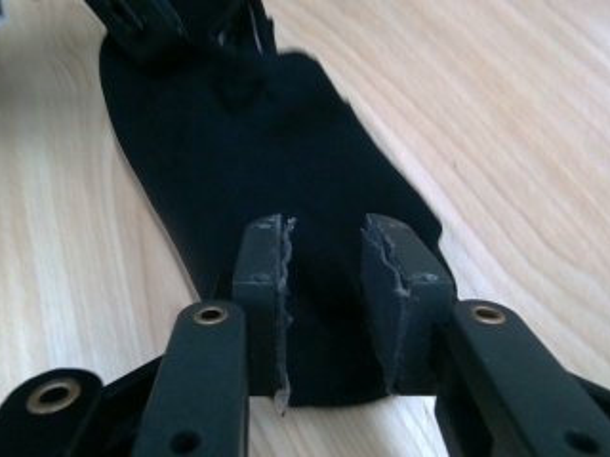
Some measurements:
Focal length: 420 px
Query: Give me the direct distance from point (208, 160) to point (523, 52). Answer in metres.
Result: 0.15 meters
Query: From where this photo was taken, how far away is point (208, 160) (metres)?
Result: 0.17 meters
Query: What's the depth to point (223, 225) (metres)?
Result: 0.15 meters
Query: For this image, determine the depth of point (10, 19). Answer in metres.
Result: 0.24 meters
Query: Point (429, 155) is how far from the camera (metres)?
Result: 0.17 meters
